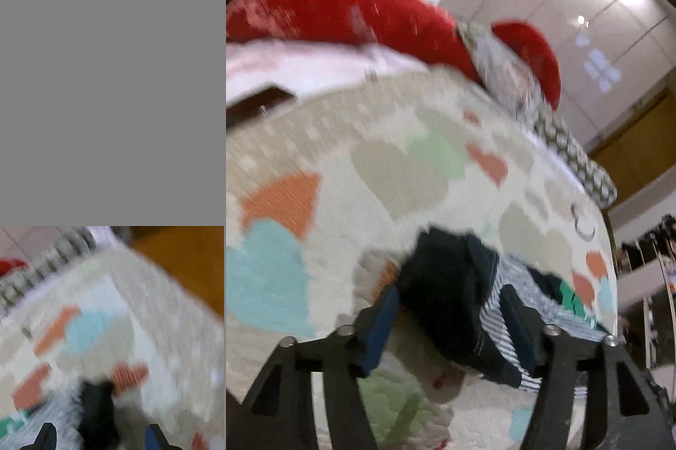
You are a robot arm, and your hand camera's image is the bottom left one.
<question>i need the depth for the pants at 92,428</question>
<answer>Close to 152 mm.</answer>
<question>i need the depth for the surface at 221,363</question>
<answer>Close to 165 mm.</answer>
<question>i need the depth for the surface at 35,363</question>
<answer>Close to 319 mm.</answer>
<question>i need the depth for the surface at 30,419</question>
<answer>Close to 210 mm.</answer>
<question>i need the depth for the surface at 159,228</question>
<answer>Close to 2050 mm.</answer>
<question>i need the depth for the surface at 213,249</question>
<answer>Close to 1279 mm.</answer>
